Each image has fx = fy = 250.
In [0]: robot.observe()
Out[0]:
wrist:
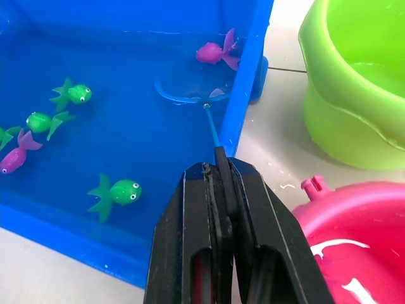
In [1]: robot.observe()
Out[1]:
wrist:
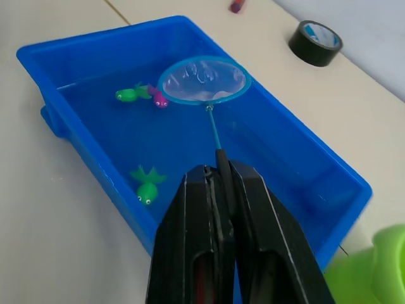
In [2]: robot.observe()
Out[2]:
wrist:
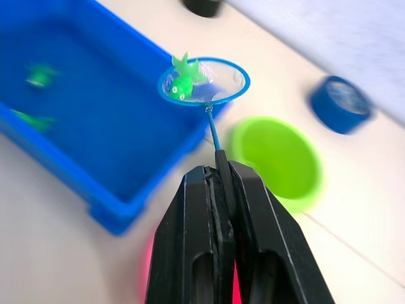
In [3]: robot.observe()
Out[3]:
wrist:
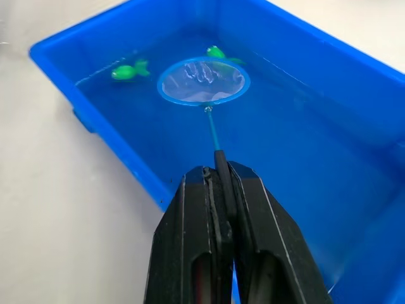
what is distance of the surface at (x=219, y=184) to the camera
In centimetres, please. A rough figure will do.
8
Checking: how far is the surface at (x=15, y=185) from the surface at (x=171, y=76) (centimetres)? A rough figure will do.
18
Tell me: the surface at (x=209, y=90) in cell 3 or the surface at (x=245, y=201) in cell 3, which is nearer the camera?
surface at (x=245, y=201) in cell 3
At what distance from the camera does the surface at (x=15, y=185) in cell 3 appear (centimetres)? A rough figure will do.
23
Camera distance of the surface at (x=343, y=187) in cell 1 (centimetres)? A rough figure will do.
24
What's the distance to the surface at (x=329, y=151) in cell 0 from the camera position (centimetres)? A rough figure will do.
18
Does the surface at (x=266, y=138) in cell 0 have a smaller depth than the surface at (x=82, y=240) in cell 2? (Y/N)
Y
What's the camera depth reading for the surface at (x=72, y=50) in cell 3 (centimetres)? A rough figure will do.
22
